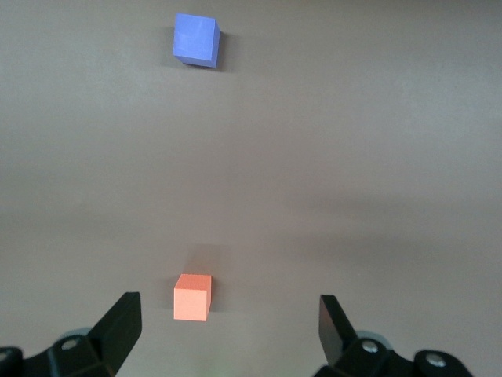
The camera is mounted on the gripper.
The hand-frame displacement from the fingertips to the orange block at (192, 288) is 9.7 centimeters to the left, 16.7 centimeters down and 37.8 centimeters forward.
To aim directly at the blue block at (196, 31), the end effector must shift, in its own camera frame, up.
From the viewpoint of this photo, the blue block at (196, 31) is 45.3 centimeters away.
